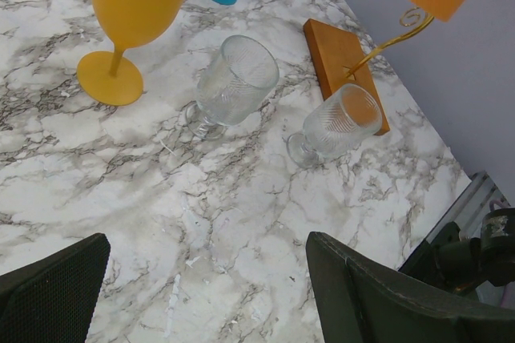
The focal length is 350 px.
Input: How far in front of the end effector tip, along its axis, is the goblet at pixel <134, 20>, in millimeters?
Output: Approx. 217 mm
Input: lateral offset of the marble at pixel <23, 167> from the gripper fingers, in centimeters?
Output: Left: 17.9 cm
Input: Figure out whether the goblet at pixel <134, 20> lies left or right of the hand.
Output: Left
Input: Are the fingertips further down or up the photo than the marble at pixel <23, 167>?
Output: Down
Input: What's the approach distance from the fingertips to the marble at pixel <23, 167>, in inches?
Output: Approx. 5.8 in
